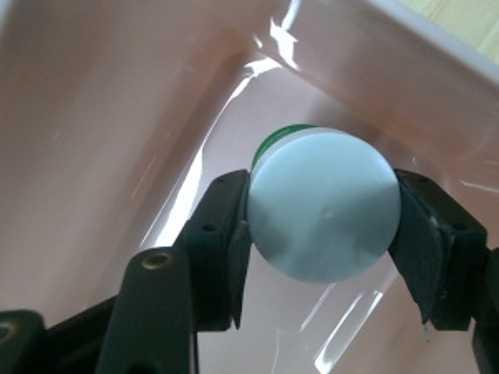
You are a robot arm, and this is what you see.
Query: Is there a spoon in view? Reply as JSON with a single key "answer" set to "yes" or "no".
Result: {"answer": "no"}
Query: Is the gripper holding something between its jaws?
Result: Yes, the gripper has a round-topped object between its jaws.
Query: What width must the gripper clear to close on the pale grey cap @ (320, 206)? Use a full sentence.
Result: A grasp on the pale grey cap @ (320, 206) requires a jaw opening of about 37 mm.
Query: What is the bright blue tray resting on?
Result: The tray isn't bright blue but a pale pinkish colour, and it seems to rest on a light yellowish surface.
